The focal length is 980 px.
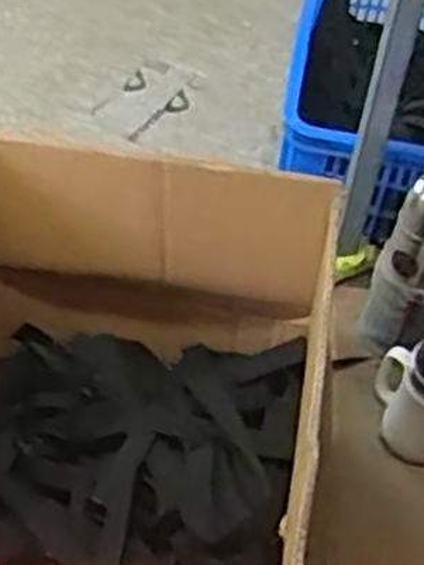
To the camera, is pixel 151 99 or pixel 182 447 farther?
pixel 151 99

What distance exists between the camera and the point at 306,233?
2.727 ft

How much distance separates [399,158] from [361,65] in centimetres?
32.8

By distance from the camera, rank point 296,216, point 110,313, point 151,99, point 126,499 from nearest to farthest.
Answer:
point 296,216 < point 126,499 < point 110,313 < point 151,99

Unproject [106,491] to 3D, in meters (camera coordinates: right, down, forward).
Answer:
(-0.103, 0.201, 0.949)

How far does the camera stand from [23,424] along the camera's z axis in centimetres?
100.6

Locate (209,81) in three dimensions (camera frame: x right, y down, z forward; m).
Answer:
(-0.005, -0.347, 1.684)

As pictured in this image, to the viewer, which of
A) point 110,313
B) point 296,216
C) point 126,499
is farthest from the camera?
point 110,313

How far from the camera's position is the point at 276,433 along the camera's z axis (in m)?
0.96

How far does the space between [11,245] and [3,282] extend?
0.07 m

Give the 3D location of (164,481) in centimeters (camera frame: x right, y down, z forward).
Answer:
(-4.6, 18.9, 93.5)

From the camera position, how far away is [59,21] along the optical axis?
1.81 m

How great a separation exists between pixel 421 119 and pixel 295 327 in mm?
476

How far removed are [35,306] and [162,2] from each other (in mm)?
968

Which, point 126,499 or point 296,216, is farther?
point 126,499

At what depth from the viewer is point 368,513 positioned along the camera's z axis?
102.2cm

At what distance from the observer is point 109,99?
165.9 centimetres

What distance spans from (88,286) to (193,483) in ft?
0.76

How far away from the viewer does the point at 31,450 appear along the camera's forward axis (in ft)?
3.22

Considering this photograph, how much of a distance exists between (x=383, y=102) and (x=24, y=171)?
41.9 centimetres

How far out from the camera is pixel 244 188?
32.71 inches

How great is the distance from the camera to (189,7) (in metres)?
1.84

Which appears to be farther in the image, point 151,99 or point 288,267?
point 151,99
